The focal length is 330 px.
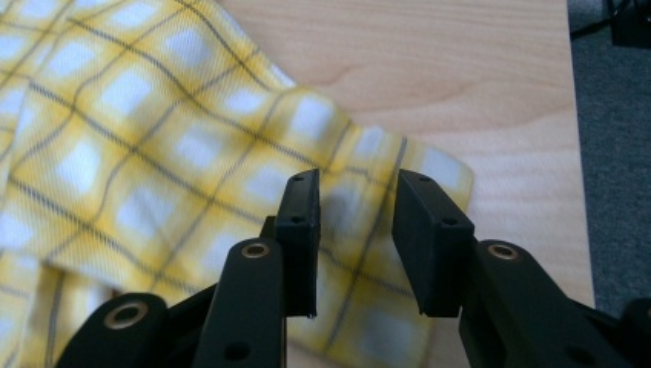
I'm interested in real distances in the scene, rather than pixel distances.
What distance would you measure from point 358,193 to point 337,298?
36 millimetres

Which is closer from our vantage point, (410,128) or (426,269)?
(426,269)

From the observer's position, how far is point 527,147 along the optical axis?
126 mm

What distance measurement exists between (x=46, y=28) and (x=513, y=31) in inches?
9.23

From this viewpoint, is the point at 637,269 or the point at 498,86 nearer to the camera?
the point at 498,86

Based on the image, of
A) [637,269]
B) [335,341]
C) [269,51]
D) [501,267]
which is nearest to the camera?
[501,267]

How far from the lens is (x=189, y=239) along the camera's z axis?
12.1 cm

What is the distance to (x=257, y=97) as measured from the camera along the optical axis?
0.142 m

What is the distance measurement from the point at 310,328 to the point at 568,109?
0.425 ft

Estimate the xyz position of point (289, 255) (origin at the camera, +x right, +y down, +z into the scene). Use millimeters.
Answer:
(-8, 16, 76)

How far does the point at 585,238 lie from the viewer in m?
0.111

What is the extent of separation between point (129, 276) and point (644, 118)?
1168 millimetres

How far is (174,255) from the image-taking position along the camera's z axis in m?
0.107

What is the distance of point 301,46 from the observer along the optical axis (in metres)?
0.157

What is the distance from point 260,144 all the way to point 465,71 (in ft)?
0.308

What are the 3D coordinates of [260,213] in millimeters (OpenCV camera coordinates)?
(-21, 9, 108)

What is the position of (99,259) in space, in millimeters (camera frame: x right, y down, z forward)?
(-71, 24, 104)

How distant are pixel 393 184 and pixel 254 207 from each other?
1.83 inches

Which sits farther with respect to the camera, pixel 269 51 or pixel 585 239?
pixel 269 51

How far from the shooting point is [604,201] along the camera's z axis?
2.528ft

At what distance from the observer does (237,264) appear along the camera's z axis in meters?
0.066

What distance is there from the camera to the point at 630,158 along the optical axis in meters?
0.807

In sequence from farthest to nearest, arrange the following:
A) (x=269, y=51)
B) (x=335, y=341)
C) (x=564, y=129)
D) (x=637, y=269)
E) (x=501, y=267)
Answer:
1. (x=637, y=269)
2. (x=269, y=51)
3. (x=564, y=129)
4. (x=335, y=341)
5. (x=501, y=267)
